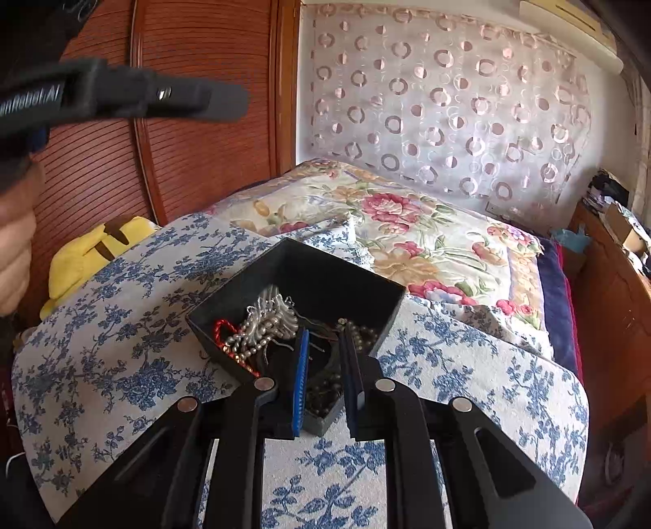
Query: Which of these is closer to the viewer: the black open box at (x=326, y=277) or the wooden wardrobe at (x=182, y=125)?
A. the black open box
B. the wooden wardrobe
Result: A
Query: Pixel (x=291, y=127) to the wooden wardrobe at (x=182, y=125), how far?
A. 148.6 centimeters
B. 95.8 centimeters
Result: A
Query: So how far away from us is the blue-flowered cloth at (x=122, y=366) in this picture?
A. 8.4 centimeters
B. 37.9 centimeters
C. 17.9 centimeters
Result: C
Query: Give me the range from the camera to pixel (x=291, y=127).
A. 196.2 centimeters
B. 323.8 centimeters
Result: A
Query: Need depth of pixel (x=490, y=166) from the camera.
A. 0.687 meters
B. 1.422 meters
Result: B
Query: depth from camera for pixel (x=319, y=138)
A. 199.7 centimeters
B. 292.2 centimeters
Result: A
